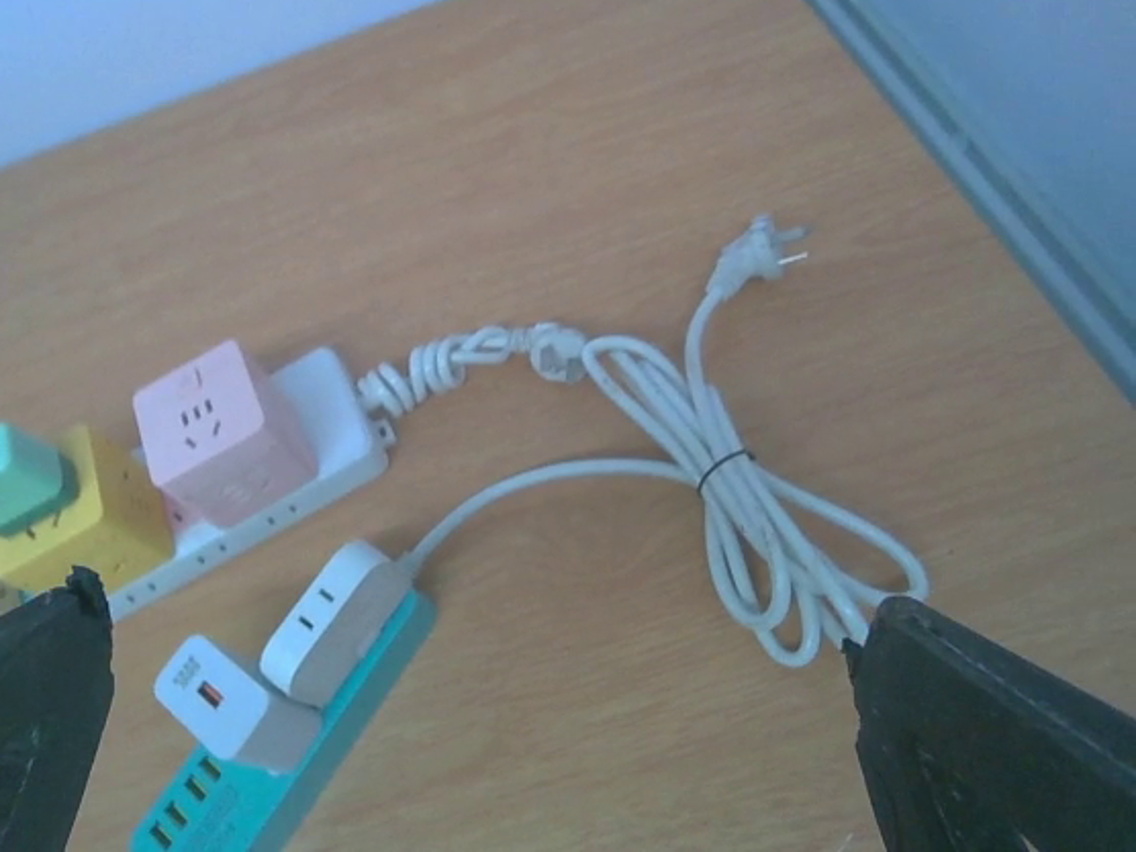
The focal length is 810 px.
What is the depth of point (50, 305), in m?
0.581
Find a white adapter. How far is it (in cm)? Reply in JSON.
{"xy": [352, 597], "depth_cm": 31.2}
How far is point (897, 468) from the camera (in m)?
0.367
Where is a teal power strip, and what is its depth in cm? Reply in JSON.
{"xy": [221, 806], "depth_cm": 33.4}
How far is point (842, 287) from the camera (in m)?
0.424
